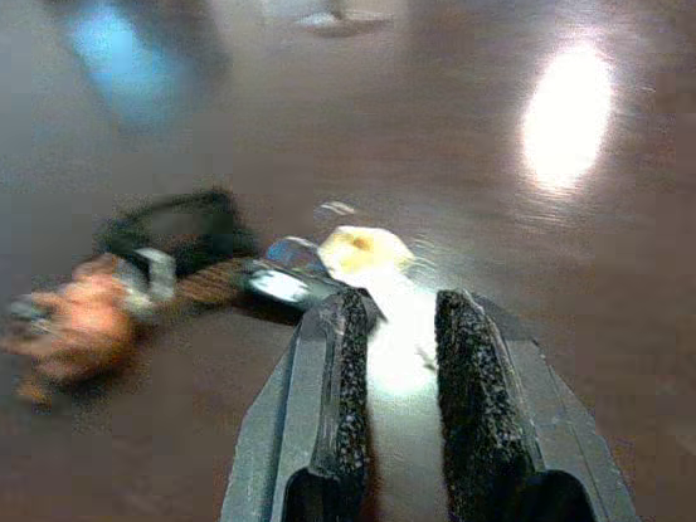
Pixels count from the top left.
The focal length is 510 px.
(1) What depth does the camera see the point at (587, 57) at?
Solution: I'd say 205 millimetres.
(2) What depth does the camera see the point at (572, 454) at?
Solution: I'd say 66 millimetres.
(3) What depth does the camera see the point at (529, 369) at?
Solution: I'd say 78 millimetres.
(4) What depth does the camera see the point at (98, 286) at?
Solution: I'd say 136 millimetres.
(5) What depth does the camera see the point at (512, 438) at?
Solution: I'd say 70 millimetres.
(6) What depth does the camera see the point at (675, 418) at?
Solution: I'd say 98 millimetres.
